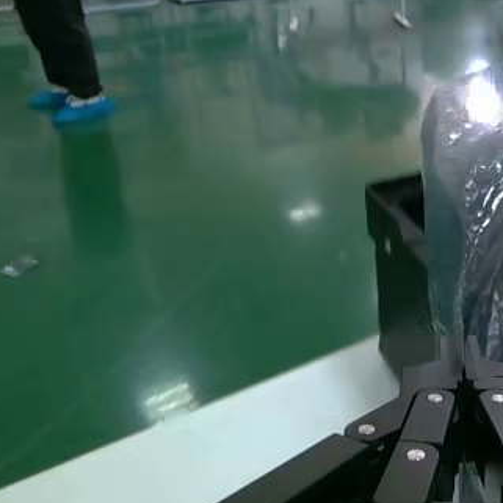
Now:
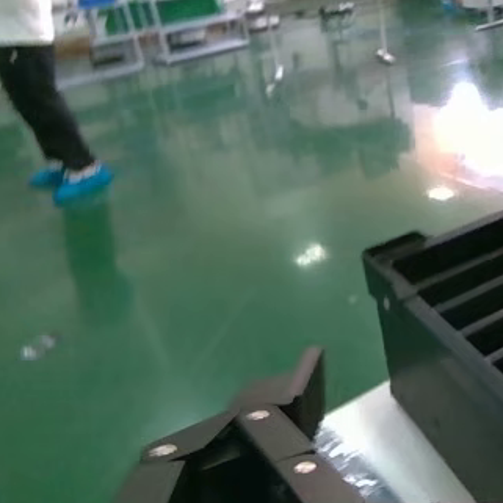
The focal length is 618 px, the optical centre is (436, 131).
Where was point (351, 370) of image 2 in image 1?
[331, 328]
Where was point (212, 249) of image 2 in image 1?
[206, 191]
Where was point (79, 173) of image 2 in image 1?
[82, 100]
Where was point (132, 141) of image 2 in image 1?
[138, 76]
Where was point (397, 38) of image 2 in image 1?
[416, 5]
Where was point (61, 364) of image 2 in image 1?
[42, 286]
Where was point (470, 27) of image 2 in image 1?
[492, 3]
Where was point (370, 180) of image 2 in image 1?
[373, 144]
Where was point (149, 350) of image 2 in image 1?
[132, 283]
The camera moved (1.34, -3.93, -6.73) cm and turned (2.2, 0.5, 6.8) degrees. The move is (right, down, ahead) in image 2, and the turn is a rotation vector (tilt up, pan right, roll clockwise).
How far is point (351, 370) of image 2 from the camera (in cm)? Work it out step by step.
In image 1: (331, 328)
Lens distortion: small
Without the rotation = (331, 328) rotated by (-2.2, -0.5, -6.8) degrees = (350, 366)
Parallax in y = 366 - 370 = -4 px, too small to triangulate
Depth by eye ~ 177.5 cm
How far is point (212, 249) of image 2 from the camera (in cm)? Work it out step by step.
In image 1: (206, 191)
Lens distortion: small
Without the rotation = (206, 191) rotated by (-2.2, -0.5, -6.8) degrees = (209, 243)
Parallax in y = 243 - 249 = -6 px, too small to triangulate
Depth by eye ~ 255.6 cm
